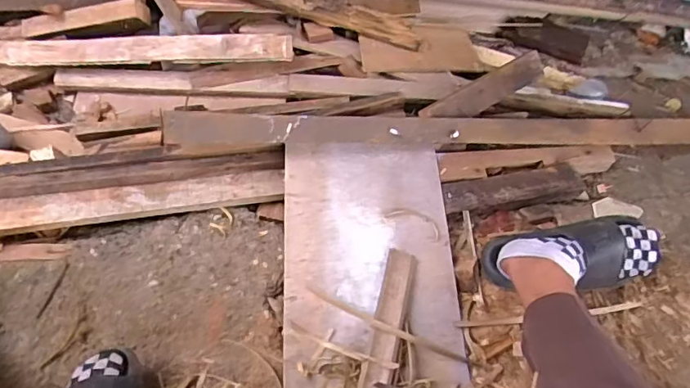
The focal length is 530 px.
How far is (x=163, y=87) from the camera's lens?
1.093m

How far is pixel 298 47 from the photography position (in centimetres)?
115.5

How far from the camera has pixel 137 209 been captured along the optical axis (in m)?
0.923

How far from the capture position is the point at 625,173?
104.0 centimetres

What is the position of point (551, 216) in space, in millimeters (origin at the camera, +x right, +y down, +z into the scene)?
(376, 41, 965)

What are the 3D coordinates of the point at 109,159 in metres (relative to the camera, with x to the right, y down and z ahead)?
(-0.416, -0.061, 0.936)

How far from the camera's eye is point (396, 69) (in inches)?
45.59

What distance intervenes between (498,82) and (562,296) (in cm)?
47.2

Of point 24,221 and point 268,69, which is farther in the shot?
point 268,69

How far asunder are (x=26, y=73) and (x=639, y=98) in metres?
1.301

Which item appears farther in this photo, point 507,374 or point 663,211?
point 663,211

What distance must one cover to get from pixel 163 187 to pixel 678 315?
2.945 feet

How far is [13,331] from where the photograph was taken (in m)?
0.816

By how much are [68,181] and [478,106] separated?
756 mm

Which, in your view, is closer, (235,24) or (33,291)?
(33,291)

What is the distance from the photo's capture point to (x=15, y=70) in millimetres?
1078

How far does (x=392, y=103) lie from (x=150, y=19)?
0.534 metres

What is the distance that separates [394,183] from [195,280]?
14.95 inches

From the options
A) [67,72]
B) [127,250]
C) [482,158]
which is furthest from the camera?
[67,72]

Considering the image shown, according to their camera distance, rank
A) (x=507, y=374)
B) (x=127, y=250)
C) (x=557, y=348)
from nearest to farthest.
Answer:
(x=557, y=348) < (x=507, y=374) < (x=127, y=250)

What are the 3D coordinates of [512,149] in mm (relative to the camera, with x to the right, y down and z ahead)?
(324, -86, 1028)

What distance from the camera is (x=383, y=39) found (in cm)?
116.2

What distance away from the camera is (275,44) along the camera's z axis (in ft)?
3.447
